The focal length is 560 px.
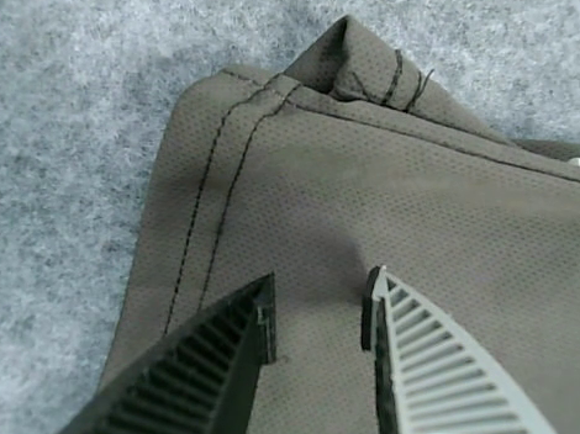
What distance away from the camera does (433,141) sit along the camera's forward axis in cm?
14.0

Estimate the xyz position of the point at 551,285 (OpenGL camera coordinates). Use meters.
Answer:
(0.069, -0.018, -0.147)

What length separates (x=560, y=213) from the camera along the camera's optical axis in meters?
0.14

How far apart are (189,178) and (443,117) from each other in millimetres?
66

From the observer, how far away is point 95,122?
5.35 inches

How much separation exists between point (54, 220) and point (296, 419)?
78 mm

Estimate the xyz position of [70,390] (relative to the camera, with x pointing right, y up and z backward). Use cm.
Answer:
(-5.3, -4.2, -13.8)

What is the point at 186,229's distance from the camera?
13.6 cm

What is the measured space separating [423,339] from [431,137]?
0.06m

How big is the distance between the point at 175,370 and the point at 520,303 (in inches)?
3.73

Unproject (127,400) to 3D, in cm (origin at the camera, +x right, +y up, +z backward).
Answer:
(-2.5, -2.8, -8.8)

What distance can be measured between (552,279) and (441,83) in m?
0.06

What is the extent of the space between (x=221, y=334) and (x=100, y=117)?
0.06 meters

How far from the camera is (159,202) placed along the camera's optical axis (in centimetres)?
13.6

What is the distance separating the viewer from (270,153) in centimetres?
13.4

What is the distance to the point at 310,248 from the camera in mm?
139

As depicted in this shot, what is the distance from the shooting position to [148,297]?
135 mm

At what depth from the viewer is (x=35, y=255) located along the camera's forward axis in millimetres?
136
